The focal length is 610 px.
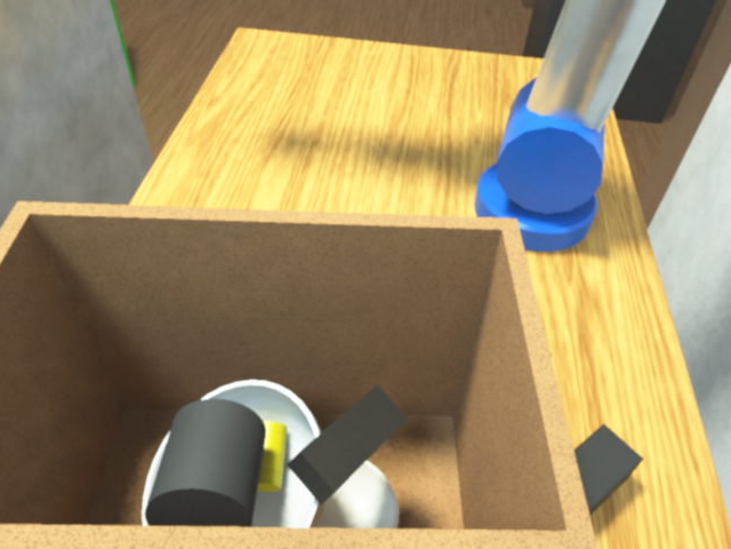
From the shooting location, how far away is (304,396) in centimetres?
50.0

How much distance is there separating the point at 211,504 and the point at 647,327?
461 millimetres

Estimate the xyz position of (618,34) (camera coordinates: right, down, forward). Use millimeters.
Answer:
(215, -204, 511)

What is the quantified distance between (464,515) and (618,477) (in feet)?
0.391

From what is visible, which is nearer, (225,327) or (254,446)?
(254,446)

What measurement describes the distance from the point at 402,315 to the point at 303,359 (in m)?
0.091

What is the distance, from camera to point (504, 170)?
2.029ft

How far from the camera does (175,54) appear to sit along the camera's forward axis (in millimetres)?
2656

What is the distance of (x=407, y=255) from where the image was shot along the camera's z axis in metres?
0.381

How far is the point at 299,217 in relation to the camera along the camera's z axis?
0.365m

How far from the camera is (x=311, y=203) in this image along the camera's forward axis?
71.4 centimetres

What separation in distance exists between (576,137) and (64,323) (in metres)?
0.459

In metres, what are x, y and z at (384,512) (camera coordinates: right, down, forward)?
(0.014, 0.171, 0.435)

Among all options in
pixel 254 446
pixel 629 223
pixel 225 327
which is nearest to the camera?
pixel 254 446

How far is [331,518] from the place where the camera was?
1.424ft

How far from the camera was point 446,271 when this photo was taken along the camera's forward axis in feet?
1.283

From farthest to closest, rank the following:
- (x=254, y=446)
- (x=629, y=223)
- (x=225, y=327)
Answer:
(x=629, y=223) → (x=225, y=327) → (x=254, y=446)

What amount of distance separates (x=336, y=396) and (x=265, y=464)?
0.119 meters

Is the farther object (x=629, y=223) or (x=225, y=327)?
(x=629, y=223)

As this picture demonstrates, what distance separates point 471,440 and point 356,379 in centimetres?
10.1

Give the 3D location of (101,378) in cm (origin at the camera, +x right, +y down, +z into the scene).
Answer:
(-20.1, 7.9, 46.8)

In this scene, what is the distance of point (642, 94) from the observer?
234.2 centimetres
